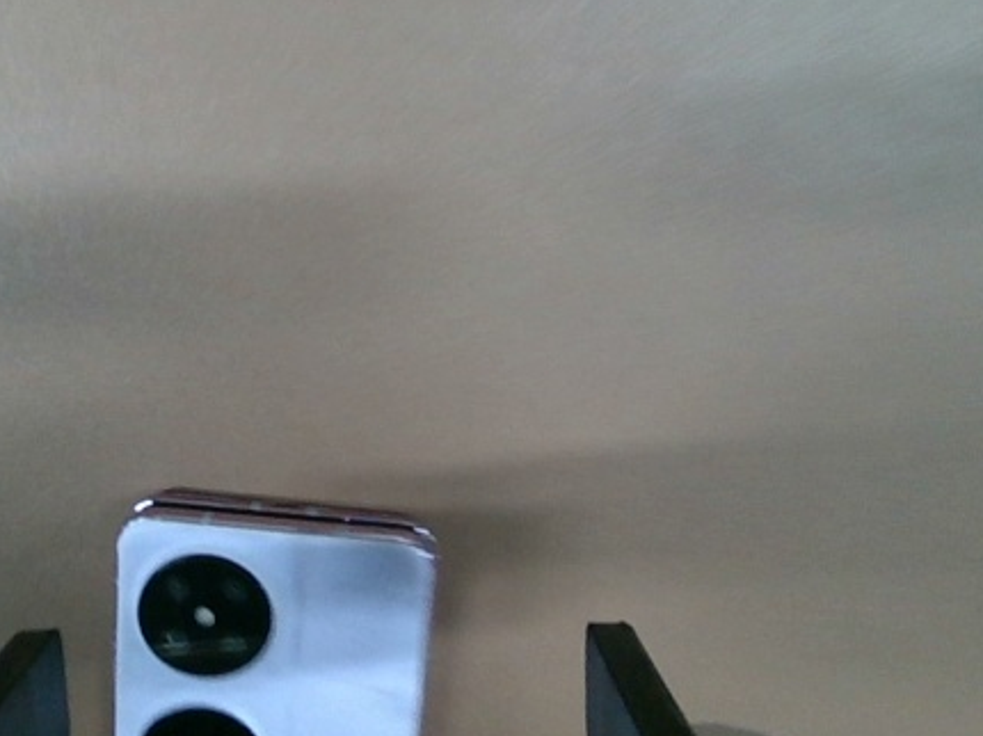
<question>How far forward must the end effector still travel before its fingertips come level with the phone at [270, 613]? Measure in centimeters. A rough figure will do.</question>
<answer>4 centimeters</answer>
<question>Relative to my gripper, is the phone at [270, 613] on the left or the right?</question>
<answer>left</answer>
